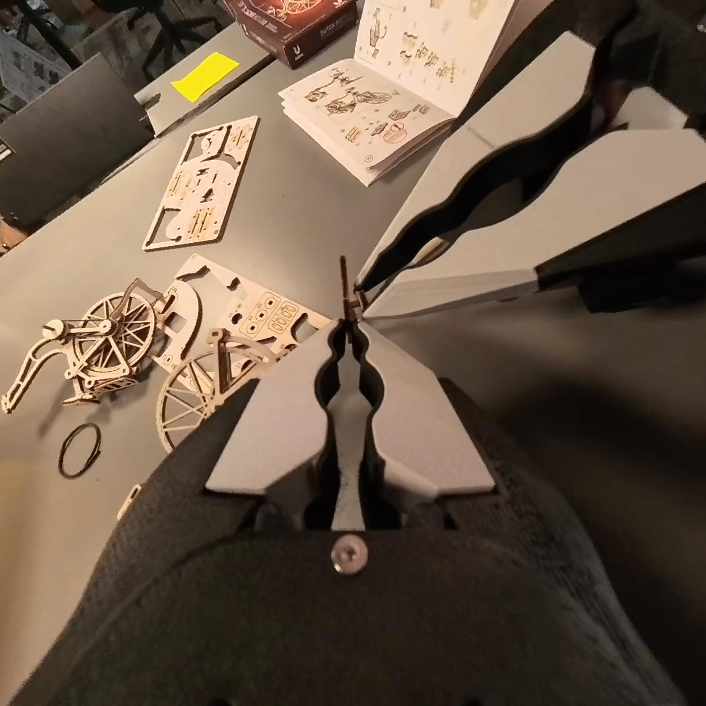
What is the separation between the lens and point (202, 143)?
327 millimetres

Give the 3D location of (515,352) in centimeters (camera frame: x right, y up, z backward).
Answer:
(8.7, 0.0, -15.8)

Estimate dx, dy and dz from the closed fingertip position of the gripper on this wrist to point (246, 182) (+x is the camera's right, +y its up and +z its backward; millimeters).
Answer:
(-102, 148, -130)

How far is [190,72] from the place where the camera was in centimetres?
41.3

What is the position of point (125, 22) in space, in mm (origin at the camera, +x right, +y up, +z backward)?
(-2290, 3331, -2987)

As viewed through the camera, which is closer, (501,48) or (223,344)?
(223,344)

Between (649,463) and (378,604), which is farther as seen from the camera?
(649,463)

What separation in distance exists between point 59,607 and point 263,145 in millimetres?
390

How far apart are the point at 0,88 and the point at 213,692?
19.416ft

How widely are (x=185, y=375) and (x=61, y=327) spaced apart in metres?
0.11

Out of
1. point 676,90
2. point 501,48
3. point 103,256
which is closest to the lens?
point 676,90

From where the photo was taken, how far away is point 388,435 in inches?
3.02

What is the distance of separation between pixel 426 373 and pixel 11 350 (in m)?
0.41

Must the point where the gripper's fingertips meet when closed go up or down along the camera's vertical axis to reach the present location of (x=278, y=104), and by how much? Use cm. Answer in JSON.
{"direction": "up", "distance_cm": 25.1}

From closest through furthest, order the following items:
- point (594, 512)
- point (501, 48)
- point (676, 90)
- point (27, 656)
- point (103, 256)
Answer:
point (676, 90) < point (594, 512) < point (27, 656) < point (501, 48) < point (103, 256)

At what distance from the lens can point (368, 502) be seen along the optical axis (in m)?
0.15

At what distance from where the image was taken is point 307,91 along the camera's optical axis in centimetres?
28.3

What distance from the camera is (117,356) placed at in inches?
8.97

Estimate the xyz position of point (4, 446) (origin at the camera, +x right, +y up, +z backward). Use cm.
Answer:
(-28.7, -7.7, -24.4)

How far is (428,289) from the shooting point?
0.346 feet

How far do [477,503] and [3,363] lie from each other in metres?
0.43

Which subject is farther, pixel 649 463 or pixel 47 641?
pixel 47 641

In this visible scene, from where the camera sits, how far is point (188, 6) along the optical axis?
7.550 ft

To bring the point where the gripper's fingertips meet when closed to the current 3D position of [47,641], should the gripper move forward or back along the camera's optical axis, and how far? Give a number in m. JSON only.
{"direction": "forward", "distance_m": 0.020}

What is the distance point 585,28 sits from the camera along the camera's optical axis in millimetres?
86

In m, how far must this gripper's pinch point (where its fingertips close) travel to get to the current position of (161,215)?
0.27

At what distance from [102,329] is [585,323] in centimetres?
32.0
